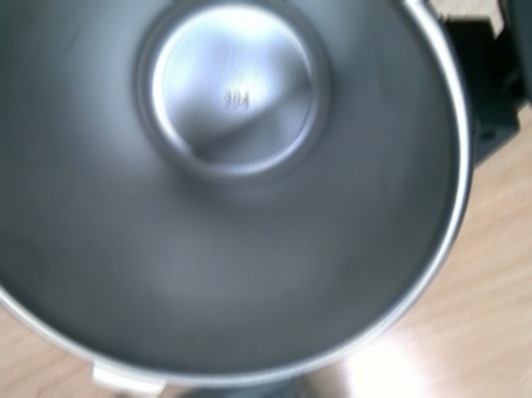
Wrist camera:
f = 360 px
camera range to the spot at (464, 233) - 0.184 m
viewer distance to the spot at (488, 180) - 0.171 m
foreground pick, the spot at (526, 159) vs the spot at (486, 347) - the spot at (526, 159)
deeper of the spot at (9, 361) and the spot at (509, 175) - the spot at (9, 361)
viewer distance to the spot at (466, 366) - 0.229 m
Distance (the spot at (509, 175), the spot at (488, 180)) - 0.010 m
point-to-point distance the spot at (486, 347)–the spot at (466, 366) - 0.018 m
